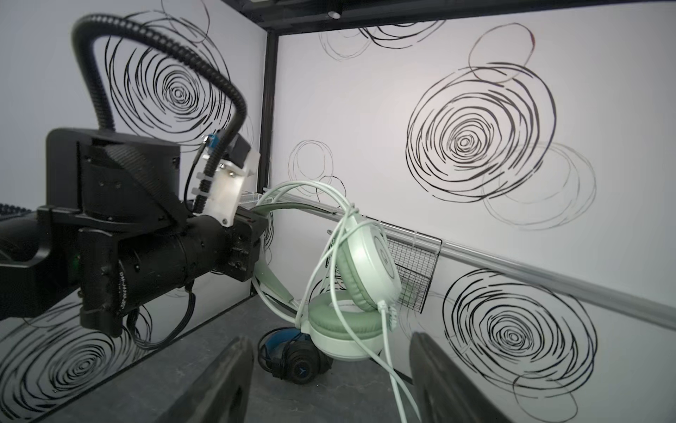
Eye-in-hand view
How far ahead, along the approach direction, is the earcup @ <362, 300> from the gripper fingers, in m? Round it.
Around 0.13 m.
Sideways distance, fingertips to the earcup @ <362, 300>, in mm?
38 mm right.
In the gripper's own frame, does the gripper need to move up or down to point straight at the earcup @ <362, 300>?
Down.
